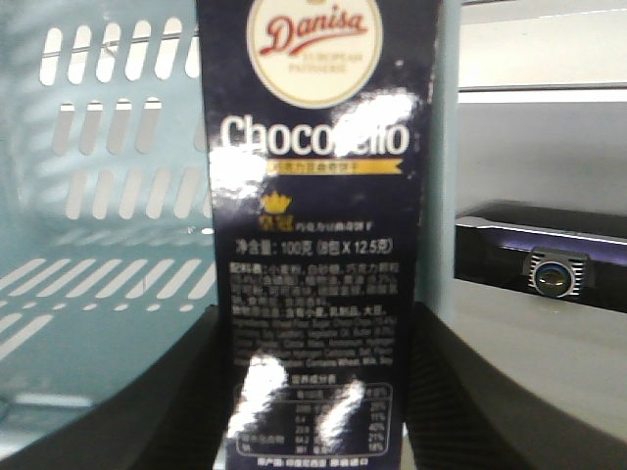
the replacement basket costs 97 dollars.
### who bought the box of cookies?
can't tell from the photo

### If you measured from the camera, would the surface at 455,51 or the surface at 43,145 be closer? Tell me briefly.
The surface at 455,51 is in front.

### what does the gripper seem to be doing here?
picking up or placing a box

### How far away from the viewer does the surface at 241,335 sit (mm)? Tell me briefly.
101 millimeters.

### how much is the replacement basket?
the replacement basket costs 97 dollars.

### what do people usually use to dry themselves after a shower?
a towel

### Camera-wise, the surface at 389,368 or the slotted basket wall seen at 98,195, which is closer? Tell me briefly.
Should be the surface at 389,368.

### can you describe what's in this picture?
a dark danisa choco cookie box is held between two black gripper fingers, with a pale blue slotted plastic basket behind it and a light surface to the right.

